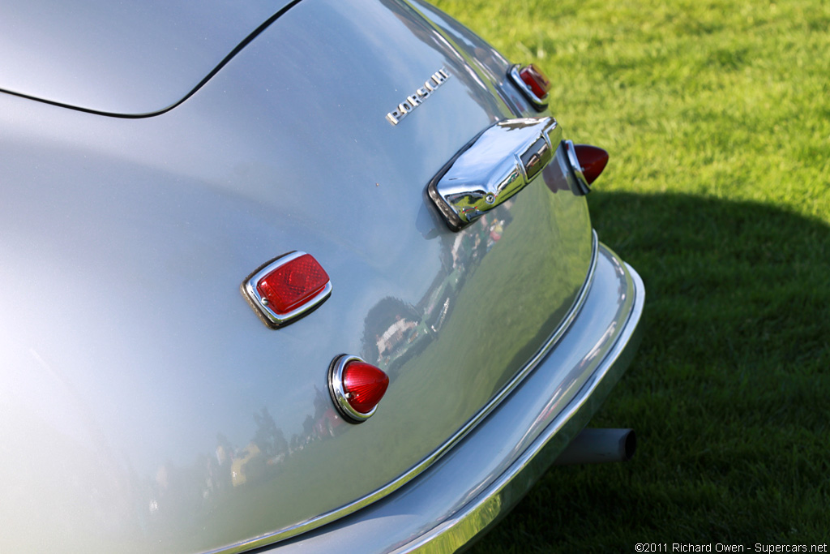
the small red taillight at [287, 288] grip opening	0.08 m.
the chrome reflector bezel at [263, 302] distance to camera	1.22 m.
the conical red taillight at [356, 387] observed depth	1.24 m.
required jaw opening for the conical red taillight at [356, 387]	0.07 m.
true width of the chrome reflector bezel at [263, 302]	0.09 m.
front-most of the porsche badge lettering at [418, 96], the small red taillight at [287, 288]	The small red taillight.
